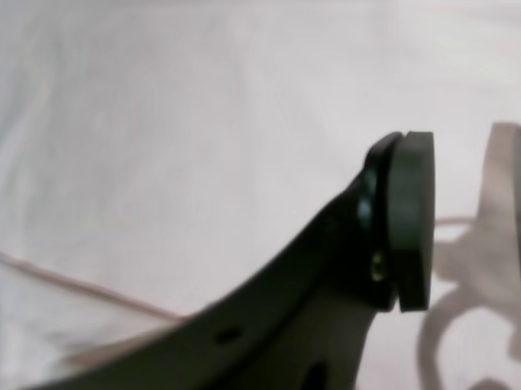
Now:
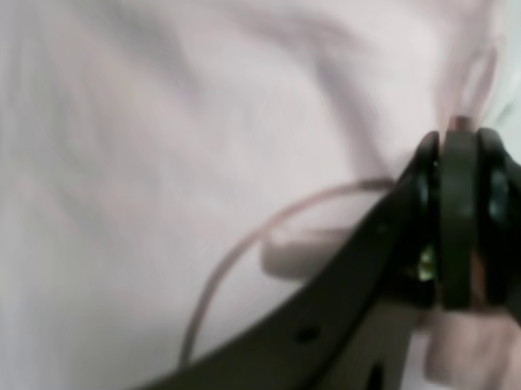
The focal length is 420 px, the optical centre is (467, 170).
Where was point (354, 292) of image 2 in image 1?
on the gripper
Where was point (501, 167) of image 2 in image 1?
on the gripper
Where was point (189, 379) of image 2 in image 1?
on the gripper
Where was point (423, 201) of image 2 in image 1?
on the gripper
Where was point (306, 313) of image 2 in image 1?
on the gripper
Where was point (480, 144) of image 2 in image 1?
on the gripper
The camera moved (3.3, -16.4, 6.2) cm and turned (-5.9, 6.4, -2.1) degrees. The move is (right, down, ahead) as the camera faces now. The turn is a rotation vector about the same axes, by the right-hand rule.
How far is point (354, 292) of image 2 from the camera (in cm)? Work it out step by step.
Match in image 1: it moves with the camera, so can't triangulate
Depth ≈ 6.5 cm
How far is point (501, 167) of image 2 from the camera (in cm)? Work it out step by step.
Match in image 1: it moves with the camera, so can't triangulate
Depth ≈ 9.7 cm
